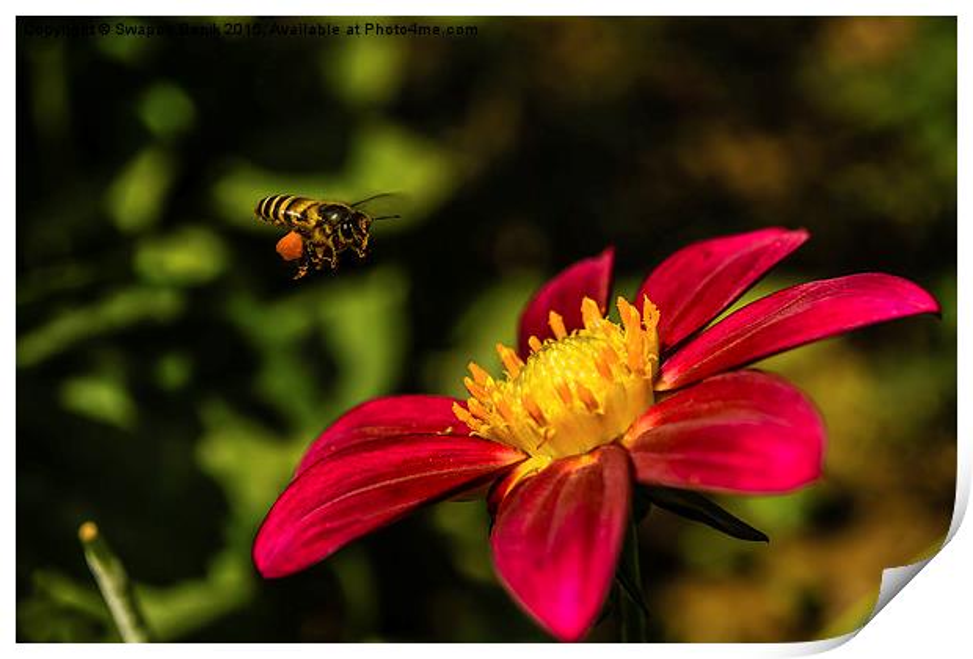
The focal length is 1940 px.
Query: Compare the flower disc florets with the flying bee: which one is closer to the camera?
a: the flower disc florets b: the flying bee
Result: a: the flower disc florets
